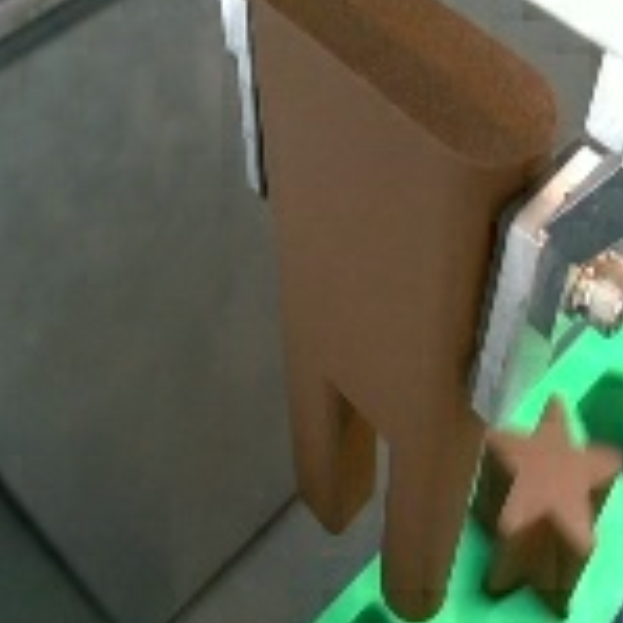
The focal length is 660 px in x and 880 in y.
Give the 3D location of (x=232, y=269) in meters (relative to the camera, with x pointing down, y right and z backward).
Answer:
(-0.016, -0.041, -0.345)

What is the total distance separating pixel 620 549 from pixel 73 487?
25.6 cm

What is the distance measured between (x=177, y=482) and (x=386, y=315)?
218mm

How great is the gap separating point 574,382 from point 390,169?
246mm

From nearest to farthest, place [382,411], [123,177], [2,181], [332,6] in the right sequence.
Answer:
[332,6] < [382,411] < [2,181] < [123,177]

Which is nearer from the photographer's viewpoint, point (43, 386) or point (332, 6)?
point (332, 6)

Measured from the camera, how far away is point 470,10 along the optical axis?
41.0 cm

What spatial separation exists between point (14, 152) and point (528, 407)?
259 mm

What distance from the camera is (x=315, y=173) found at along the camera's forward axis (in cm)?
14.2

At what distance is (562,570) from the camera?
0.25 metres

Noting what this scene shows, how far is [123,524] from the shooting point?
0.32 m

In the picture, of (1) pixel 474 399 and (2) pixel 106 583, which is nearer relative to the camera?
(1) pixel 474 399

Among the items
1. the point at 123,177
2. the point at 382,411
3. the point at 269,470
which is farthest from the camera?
the point at 269,470

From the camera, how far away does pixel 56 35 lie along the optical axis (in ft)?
1.02

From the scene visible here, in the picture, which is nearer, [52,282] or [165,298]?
[52,282]

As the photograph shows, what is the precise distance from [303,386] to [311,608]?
0.17 metres

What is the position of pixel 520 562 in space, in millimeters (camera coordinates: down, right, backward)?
(77, 86, -260)

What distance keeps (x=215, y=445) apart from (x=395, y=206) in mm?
237

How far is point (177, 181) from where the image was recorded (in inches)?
13.11

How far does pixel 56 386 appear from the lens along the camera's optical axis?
1.014 ft

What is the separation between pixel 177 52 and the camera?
33.3 centimetres

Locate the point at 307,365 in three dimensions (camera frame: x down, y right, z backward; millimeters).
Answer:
(12, -1, -188)

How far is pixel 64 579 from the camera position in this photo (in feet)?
1.00
